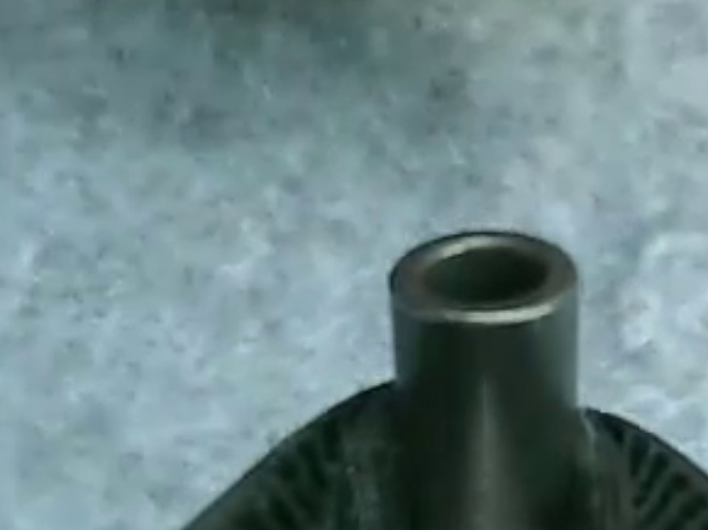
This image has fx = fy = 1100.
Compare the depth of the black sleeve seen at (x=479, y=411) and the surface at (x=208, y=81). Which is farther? the surface at (x=208, y=81)
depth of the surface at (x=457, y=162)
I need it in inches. approximately 7.2 in
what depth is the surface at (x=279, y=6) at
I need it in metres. approximately 0.185 m
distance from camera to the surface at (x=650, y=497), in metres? approximately 0.106 m
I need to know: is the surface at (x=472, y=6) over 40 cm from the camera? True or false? false
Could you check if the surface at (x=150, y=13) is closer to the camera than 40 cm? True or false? true
